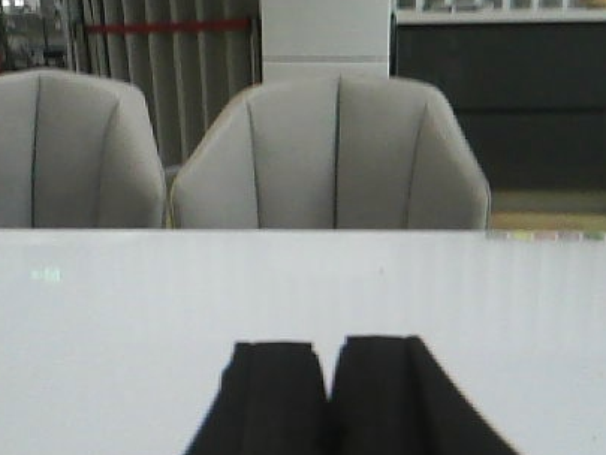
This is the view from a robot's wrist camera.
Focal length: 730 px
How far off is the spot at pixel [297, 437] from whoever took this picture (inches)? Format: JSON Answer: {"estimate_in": 3.6}
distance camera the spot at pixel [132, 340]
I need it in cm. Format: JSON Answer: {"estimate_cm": 64.7}
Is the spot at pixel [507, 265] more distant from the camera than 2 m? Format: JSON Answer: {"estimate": false}
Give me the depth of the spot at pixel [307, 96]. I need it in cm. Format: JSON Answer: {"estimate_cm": 122.6}
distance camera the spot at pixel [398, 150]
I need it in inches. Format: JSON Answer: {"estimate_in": 46.0}
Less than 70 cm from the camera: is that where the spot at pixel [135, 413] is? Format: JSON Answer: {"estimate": true}
